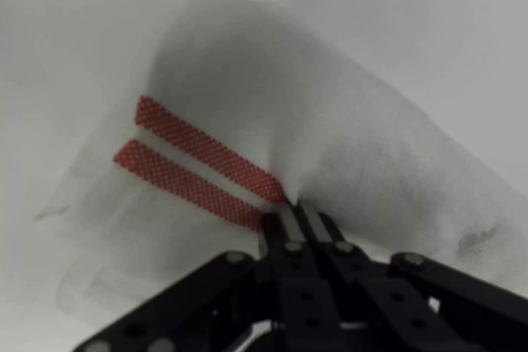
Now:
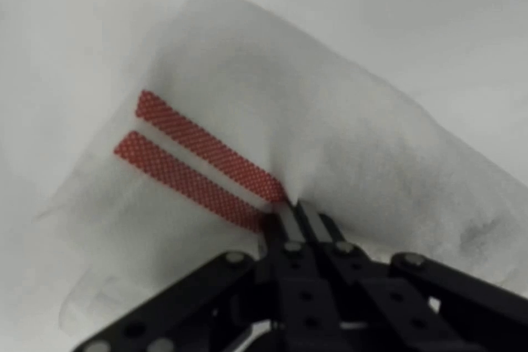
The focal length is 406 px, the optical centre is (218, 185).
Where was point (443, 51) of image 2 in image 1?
out of view
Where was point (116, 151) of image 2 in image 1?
moved
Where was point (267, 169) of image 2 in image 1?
moved
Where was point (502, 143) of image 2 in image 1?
out of view
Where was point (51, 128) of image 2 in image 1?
out of view
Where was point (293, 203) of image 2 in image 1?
moved
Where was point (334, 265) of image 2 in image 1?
on the gripper
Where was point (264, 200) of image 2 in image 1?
moved
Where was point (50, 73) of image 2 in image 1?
out of view
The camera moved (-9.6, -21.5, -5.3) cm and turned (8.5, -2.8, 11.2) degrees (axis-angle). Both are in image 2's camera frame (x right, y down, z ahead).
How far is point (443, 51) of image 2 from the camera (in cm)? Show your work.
Match in image 1: out of view, so can't triangulate
Estimated depth ~ 15.6 cm
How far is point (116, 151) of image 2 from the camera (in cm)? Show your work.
Match in image 1: it moved, so can't triangulate
Estimated depth ~ 16.5 cm
